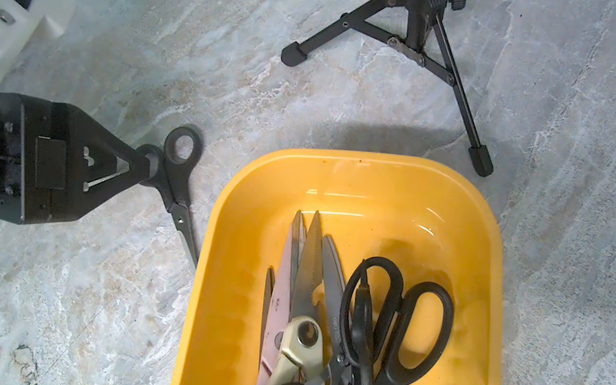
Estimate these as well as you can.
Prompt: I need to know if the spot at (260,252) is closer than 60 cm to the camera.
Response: Yes

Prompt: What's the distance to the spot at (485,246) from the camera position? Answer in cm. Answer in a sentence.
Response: The spot at (485,246) is at a depth of 17.9 cm.

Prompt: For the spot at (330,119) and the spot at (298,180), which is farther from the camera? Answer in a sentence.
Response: Checking the spot at (330,119) against the spot at (298,180), the farther from the camera turns out to be the spot at (330,119).

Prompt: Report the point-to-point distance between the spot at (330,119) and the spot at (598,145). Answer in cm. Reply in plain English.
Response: Straight-line distance, the spot at (330,119) to the spot at (598,145): 19.6 cm.

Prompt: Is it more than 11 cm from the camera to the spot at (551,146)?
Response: Yes

